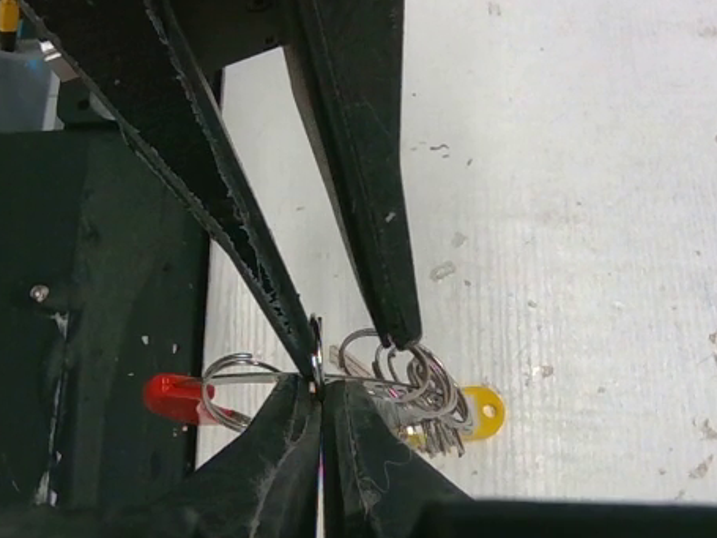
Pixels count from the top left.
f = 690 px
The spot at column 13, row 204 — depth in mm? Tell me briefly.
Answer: Approximately 337 millimeters.
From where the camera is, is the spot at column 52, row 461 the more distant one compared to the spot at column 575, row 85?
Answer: no
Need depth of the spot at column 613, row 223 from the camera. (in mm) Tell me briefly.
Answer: Roughly 315 millimeters.
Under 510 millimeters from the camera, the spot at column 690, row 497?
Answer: yes
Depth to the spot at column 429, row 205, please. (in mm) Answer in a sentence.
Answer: The spot at column 429, row 205 sits about 323 millimeters away.
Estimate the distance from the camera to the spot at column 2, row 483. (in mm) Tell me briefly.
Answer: Around 291 millimeters.
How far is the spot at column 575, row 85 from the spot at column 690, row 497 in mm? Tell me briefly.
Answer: Around 194 millimeters.
